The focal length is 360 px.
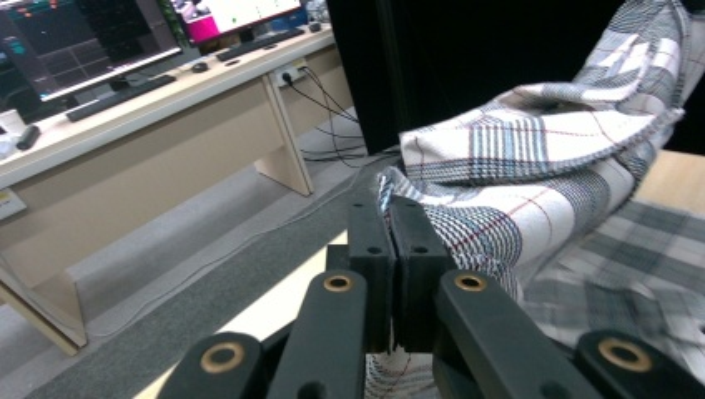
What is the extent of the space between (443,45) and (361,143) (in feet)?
3.185

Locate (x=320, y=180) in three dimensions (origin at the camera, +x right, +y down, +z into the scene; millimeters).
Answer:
(-182, -113, 2078)

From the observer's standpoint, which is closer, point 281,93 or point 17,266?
point 17,266

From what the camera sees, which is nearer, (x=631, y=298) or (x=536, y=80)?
(x=631, y=298)

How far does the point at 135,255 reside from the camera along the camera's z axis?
6.286 feet

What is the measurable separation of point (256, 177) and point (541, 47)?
1.720 metres

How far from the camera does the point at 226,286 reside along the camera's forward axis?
1546mm

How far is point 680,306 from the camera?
0.332 meters

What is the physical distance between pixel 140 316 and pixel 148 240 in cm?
61.1

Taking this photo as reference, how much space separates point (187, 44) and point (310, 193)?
3.117 ft

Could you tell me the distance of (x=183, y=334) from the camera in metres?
1.375

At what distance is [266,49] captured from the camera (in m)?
1.679

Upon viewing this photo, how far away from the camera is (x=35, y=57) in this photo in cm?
138.7

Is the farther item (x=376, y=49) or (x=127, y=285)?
(x=127, y=285)

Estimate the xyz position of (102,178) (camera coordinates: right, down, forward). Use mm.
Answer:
(-907, -78, 1300)

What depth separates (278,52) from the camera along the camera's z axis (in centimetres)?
159.4

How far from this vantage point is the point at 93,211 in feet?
4.329

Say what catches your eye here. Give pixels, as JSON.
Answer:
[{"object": "fabric", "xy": [466, 225]}]
